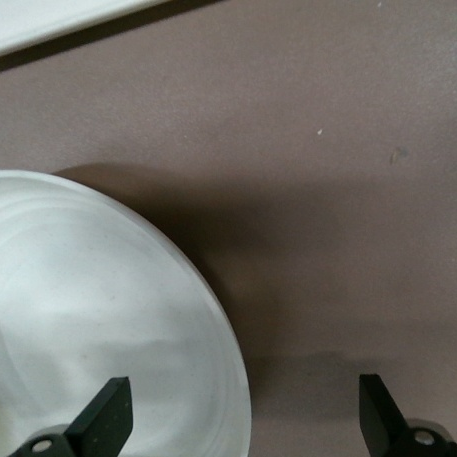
Relative to my fingers, the plate at pixel (70, 289) is on my left.
The gripper, to aim squarely at the plate at pixel (70, 289), must move in the image up.
